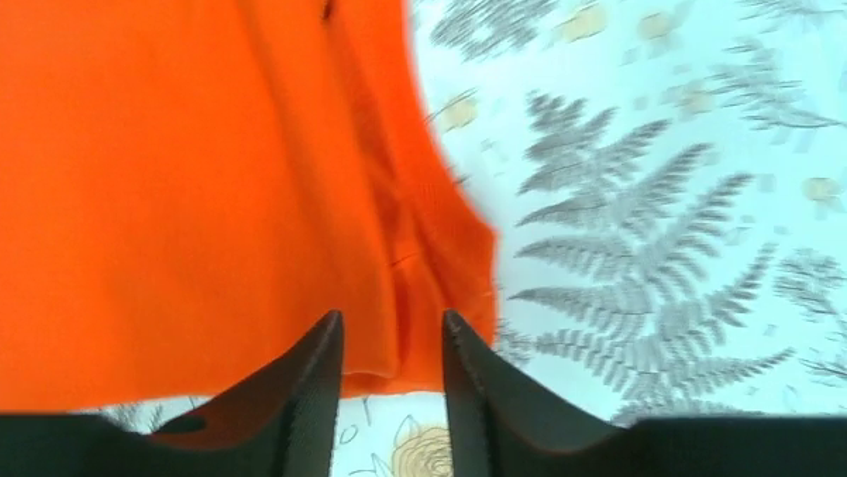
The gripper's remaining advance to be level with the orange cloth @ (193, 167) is 8 cm.
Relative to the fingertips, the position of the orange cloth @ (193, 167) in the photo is higher.
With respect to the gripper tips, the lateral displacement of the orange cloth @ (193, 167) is 8 cm to the left.
